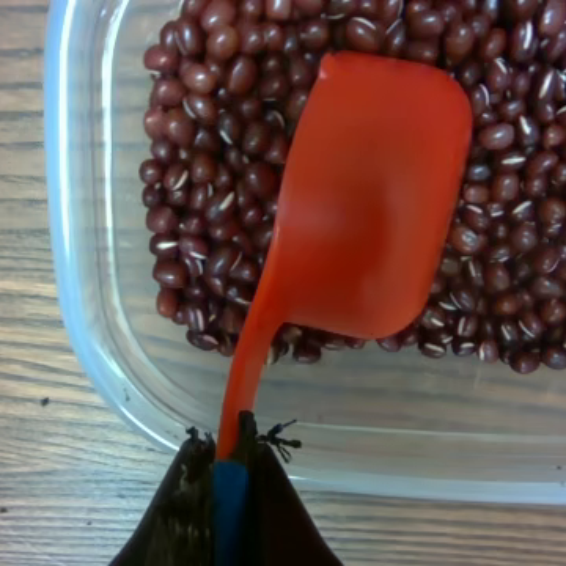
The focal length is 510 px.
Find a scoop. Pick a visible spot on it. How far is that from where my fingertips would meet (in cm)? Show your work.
Where the fingertips would meet: at (240, 468), depth: about 9.5 cm
Scoop: at (379, 148), depth: about 10.4 cm
Ahead = object depth - fingertip depth = 10.4 - 9.5 = 0.9 cm
Right of the fingertips: about 2.8 cm
Down from the fingertips: about -6.2 cm
Total distance = sqrt(ahead^2 + right^2 + down^2) = sqrt(0.9^2 + 2.8^2 + (-6.2)^2) = 6.9 cm
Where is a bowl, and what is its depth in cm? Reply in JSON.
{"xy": [439, 430], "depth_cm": 17.6}
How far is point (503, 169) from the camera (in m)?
0.117
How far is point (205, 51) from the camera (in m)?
0.116
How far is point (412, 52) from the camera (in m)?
0.111
